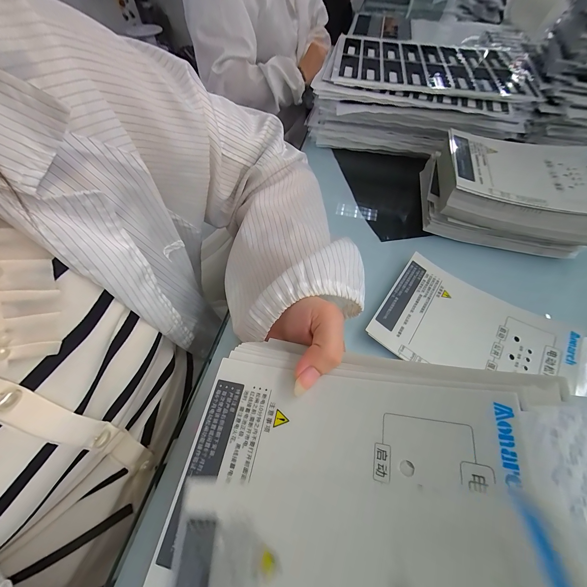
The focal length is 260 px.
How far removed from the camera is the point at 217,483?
0.511 feet

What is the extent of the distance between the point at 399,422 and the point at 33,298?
23.5 cm

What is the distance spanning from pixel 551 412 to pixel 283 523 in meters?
0.141

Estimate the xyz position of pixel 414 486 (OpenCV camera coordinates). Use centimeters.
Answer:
(6.0, 9.5, 12.8)

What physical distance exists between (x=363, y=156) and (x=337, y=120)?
7.5cm

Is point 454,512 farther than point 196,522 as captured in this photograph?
No

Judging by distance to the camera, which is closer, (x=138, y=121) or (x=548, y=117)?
(x=138, y=121)

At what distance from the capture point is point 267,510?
0.144 m

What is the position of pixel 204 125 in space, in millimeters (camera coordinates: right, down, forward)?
(-80, -150, 232)

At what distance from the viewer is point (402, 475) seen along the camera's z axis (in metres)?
0.133

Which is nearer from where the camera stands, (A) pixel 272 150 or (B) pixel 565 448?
(B) pixel 565 448

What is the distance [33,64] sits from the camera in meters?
0.146

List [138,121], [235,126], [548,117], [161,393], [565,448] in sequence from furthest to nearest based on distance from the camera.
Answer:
[548,117], [161,393], [235,126], [138,121], [565,448]

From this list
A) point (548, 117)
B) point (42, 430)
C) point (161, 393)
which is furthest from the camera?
point (548, 117)

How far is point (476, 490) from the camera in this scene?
0.384ft

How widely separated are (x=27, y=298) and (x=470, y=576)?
0.267m

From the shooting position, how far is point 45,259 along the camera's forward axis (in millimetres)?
170

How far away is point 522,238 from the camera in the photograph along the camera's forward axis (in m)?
0.317

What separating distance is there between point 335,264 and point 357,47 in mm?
438

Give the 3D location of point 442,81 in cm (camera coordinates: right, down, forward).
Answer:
(21.9, -31.1, 38.3)

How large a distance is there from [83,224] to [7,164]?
0.149ft

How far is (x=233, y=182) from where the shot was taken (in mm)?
289

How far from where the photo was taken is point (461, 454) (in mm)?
126
